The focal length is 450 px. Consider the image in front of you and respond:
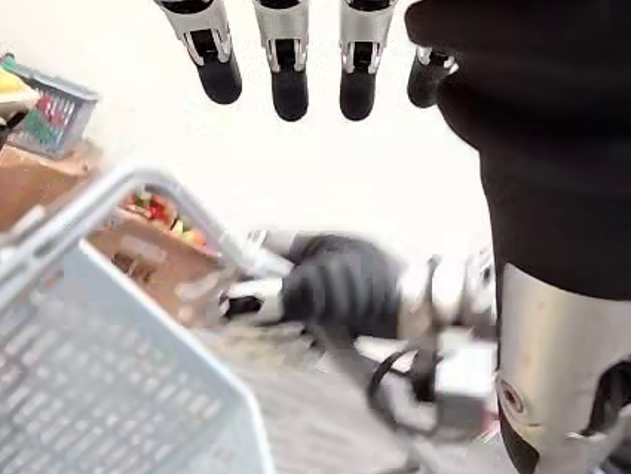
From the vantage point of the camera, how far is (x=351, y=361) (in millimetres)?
266

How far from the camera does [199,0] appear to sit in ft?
0.35

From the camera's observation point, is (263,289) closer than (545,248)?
No

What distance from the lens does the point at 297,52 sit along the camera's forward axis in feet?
0.57

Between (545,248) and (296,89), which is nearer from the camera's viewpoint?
(545,248)

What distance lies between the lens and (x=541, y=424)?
14.9 centimetres

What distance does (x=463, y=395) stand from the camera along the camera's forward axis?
0.24m

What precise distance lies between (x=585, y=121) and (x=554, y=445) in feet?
0.42

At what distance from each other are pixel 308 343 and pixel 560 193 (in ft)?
0.64

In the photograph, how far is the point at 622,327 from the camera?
11.2 cm

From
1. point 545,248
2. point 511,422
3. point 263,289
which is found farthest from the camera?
point 263,289

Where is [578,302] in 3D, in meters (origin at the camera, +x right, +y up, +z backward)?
(0.066, -0.016, -0.110)

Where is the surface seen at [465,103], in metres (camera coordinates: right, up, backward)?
(0.028, 0.025, -0.083)

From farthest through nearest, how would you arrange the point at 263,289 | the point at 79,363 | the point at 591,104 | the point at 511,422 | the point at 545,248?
the point at 79,363 > the point at 263,289 > the point at 511,422 > the point at 545,248 > the point at 591,104

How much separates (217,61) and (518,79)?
0.324 feet

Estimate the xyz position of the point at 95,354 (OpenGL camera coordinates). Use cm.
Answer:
(-18.9, -10.1, -40.3)

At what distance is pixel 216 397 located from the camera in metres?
0.44

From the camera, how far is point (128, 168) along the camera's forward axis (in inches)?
9.03

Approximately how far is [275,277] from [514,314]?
0.16m

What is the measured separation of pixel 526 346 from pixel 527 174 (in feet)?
0.23

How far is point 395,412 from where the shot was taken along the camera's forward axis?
26.4 centimetres

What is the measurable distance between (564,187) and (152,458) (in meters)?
0.47

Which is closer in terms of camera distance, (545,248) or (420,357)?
(545,248)
